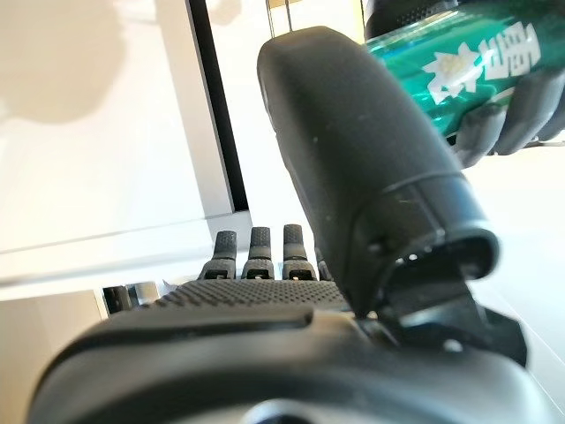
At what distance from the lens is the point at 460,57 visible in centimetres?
12.4

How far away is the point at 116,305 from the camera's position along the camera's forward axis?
16.94 inches

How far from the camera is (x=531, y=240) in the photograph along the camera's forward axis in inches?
13.57

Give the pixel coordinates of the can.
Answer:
(459, 63)

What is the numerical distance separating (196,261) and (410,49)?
319 mm

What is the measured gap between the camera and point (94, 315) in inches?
16.79

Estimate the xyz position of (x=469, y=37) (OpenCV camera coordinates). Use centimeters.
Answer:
(8.7, -7.7, 12.2)

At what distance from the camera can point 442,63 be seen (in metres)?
0.12

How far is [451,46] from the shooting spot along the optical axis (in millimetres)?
124

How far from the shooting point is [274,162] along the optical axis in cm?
33.0

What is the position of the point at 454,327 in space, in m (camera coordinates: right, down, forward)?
(0.035, 0.024, 0.053)

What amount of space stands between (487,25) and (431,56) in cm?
2.6

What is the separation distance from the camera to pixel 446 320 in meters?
0.05
